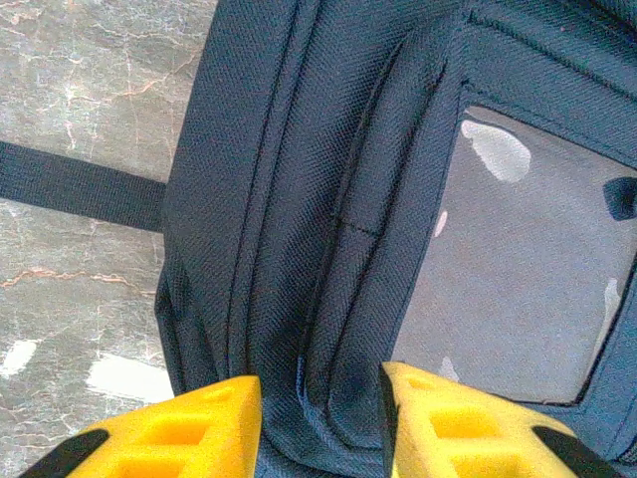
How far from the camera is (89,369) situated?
0.188 metres

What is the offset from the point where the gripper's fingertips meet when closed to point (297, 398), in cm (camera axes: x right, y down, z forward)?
(-0.6, 0.9, 1.4)

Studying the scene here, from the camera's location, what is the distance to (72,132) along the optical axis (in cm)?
17.7

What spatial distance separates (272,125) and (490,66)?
0.295 ft

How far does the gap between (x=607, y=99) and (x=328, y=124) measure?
133 mm

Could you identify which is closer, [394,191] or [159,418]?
[159,418]

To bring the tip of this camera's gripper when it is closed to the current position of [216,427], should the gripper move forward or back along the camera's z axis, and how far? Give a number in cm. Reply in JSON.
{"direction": "back", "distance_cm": 2.7}

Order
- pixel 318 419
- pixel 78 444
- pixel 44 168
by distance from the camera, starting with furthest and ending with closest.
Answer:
pixel 44 168
pixel 318 419
pixel 78 444

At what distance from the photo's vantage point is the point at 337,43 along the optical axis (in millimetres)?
115

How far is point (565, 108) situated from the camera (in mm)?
162

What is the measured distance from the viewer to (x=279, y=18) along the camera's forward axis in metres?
0.110

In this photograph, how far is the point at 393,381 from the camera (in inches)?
3.20

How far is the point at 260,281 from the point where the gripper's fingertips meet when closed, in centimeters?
3.2

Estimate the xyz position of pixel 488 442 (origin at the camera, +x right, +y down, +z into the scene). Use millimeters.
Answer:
(27, 31, 60)

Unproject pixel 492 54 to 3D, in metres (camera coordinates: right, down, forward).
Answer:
(0.065, -0.068, 0.142)

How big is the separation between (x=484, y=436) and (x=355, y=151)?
0.256 feet

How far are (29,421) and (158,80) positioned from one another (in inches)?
6.80

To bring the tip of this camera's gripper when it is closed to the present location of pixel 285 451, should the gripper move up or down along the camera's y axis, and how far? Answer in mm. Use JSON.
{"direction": "down", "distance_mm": 24}

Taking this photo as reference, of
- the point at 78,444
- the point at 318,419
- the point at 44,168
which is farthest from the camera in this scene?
the point at 44,168

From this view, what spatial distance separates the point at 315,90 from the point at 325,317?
6.5 cm

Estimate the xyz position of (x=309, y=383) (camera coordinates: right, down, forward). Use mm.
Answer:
(-1, 39, 105)

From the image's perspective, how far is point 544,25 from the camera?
0.479 feet

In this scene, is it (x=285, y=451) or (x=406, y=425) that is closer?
(x=406, y=425)

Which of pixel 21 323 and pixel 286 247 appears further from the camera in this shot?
pixel 21 323

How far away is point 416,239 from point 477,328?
0.106 m

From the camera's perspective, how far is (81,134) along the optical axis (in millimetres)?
178

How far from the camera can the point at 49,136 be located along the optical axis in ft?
0.572
